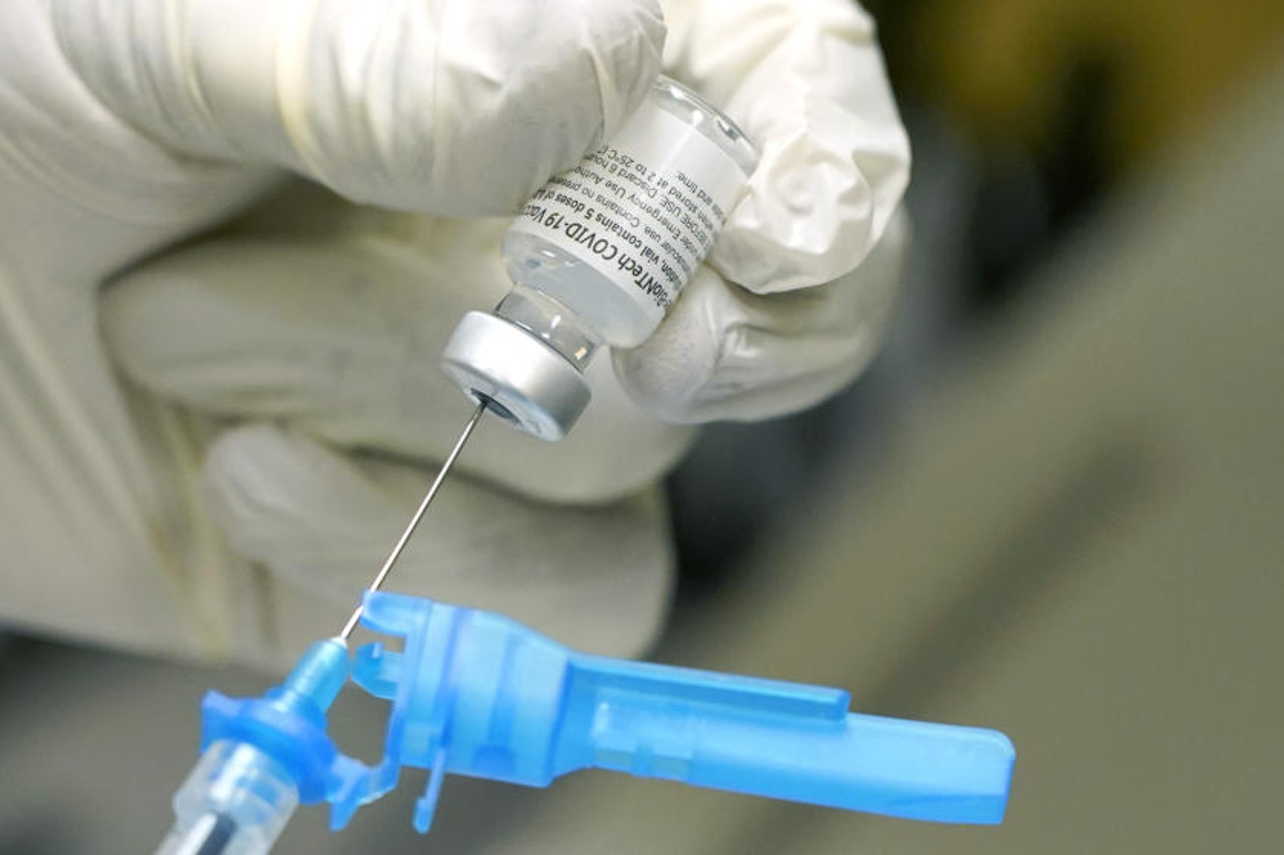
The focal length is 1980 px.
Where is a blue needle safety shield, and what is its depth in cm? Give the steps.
Location: (602, 722)
Edge pixels: (210, 697), (1007, 765)
Size in the image = √((1007 - 210)² + (765 - 697)²) = 800 px
True size ≈ 6.4 cm
Distance = focal length × true size / size in the image = 1980 × 6.4 / 800 = 15.8 cm
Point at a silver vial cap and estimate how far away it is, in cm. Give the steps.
Location: (515, 376)
Edge pixels: (452, 331), (578, 417)
Size in the image = √((578 - 452)² + (417 - 331)²) = 153 px
True size ≈ 1.3 cm
Distance = focal length × true size / size in the image = 1980 × 1.3 / 153 = 16.8 cm
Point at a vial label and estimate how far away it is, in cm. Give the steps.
Location: (641, 207)
Edge pixels: (512, 229), (736, 164)
Size in the image = √((736 - 512)² + (229 - 164)²) = 233 px
True size ≈ 2.0 cm
Distance = focal length × true size / size in the image = 1980 × 2.0 / 233 = 17.0 cm
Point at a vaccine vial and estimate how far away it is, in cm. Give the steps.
Location: (601, 258)
Edge pixels: (488, 405), (717, 111)
Size in the image = √((717 - 488)² + (405 - 111)²) = 373 px
True size ≈ 3.2 cm
Distance = focal length × true size / size in the image = 1980 × 3.2 / 373 = 17.0 cm
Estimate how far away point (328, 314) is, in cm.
21.0
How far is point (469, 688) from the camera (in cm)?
15.7
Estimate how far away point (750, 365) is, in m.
0.186
